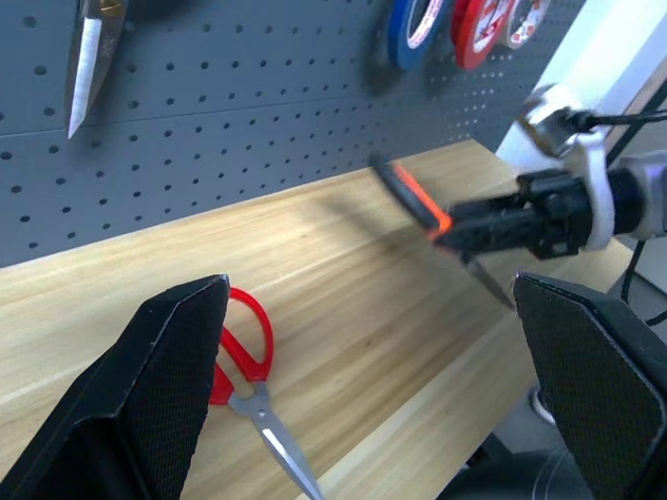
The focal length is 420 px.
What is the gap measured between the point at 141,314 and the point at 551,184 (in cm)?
29.7

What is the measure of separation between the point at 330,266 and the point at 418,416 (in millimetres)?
149

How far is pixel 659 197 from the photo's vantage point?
28.2 cm

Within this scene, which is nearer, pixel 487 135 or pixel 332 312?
pixel 332 312

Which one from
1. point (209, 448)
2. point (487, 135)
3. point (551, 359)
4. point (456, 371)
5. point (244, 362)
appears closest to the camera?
point (551, 359)

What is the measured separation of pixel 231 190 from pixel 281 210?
0.180ft

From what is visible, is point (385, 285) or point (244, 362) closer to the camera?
point (244, 362)

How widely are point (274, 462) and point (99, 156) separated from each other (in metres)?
0.23

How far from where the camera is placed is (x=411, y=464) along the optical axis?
0.28m

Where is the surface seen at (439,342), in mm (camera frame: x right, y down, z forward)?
(91, 80, 360)

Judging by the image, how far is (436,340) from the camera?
36.1 centimetres

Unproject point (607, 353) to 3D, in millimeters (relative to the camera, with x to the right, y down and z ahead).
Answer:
(46, 18, 69)

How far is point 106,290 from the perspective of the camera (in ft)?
0.99

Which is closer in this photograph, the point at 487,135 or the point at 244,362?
the point at 244,362

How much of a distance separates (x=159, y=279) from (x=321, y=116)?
0.21 m

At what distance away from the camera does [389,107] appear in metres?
0.46

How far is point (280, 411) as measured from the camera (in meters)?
0.28

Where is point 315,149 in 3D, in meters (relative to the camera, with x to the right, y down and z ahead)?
(-0.019, -0.103, 0.426)

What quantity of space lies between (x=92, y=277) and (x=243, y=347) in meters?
0.12

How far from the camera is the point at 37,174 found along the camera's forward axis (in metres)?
0.26

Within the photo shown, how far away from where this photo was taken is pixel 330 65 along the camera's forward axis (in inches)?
14.06

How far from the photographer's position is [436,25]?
386 millimetres

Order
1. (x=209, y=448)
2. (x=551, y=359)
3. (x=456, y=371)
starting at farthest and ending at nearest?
(x=456, y=371)
(x=209, y=448)
(x=551, y=359)
